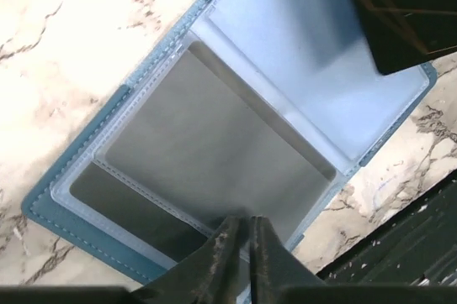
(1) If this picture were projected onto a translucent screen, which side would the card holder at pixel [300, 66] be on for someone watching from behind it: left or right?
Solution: Left.
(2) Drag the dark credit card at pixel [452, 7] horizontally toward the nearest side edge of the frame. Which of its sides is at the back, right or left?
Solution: Left.
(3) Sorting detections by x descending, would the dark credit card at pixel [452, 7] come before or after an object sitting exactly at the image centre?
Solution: Before.
